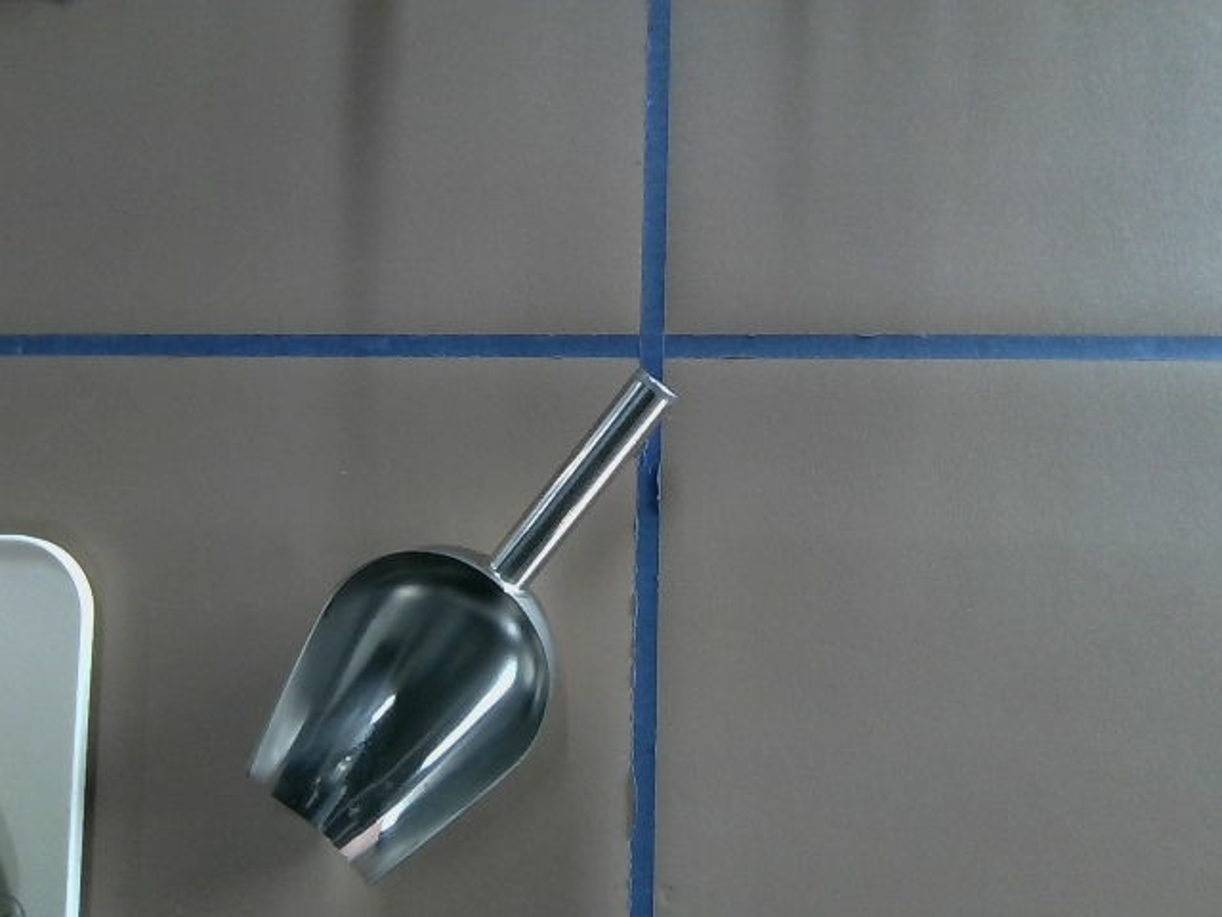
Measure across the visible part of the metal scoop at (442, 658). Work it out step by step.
Real span ~ 23.0 cm
Opposite edges: (305, 816), (672, 396)
Span in the image = sqrt((672 - 305)**2 + (816 - 396)**2) = 558 px
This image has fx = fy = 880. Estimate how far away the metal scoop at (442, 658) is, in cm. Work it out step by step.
Distance from the camera = focal length * real span / span in the image = 880 * 23.0 / 558 = 36.3 cm
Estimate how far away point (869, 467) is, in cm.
37.1
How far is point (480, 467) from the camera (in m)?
0.385
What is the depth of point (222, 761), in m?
0.387
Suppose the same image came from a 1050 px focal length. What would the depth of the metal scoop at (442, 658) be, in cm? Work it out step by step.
Distance from the camera = focal length * real span / span in the image = 1050 * 23.0 / 558 = 43.3 cm
